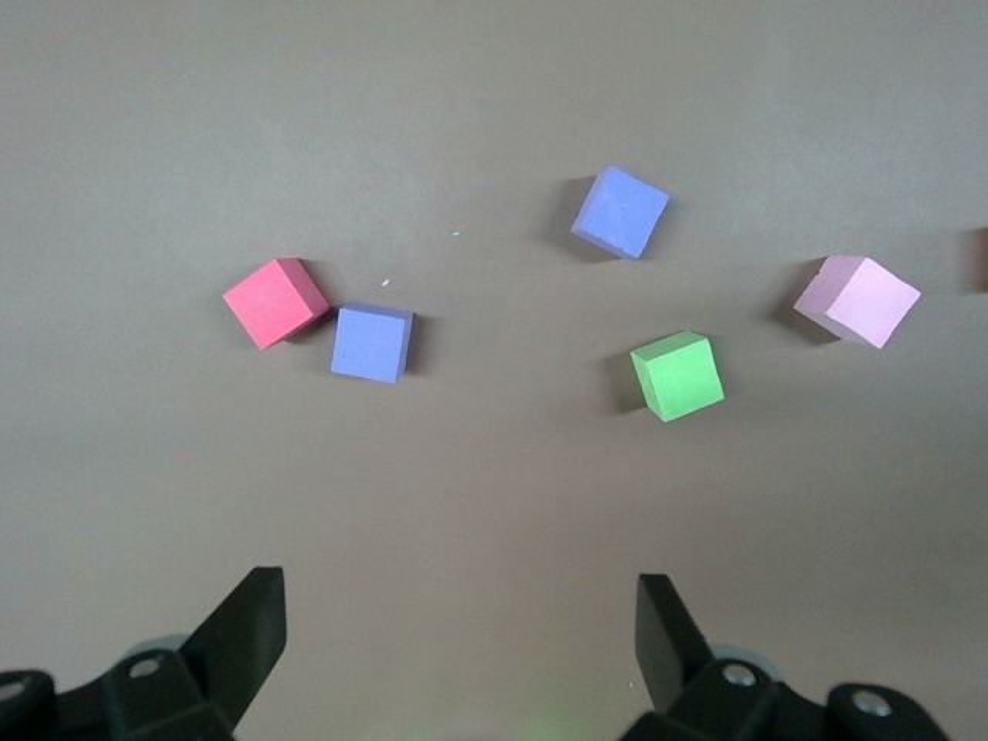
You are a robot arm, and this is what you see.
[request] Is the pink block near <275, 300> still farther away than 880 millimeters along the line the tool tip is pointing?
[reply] no
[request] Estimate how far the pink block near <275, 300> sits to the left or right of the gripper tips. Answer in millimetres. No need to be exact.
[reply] left 187
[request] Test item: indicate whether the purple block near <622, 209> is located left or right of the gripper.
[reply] right
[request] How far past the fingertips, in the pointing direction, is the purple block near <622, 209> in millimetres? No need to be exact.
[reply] 366
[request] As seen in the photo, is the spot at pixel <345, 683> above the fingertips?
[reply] no
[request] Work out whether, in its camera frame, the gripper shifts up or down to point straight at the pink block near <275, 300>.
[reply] up
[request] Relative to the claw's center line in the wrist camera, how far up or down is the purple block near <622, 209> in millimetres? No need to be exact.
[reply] up 175
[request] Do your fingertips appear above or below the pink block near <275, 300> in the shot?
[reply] below
